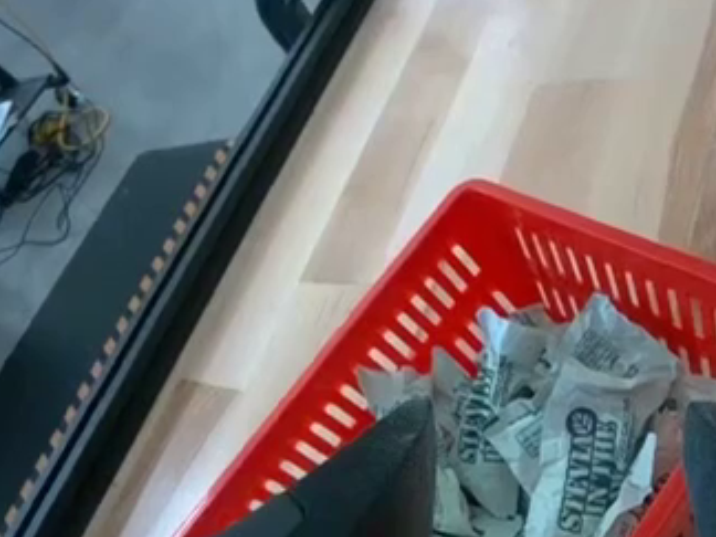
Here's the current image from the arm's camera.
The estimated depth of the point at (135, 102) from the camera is 272 cm.
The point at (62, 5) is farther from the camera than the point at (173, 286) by 339 cm.
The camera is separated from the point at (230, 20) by 270 cm.
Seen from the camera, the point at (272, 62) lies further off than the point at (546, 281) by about 210 cm.
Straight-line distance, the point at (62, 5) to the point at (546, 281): 400 cm.
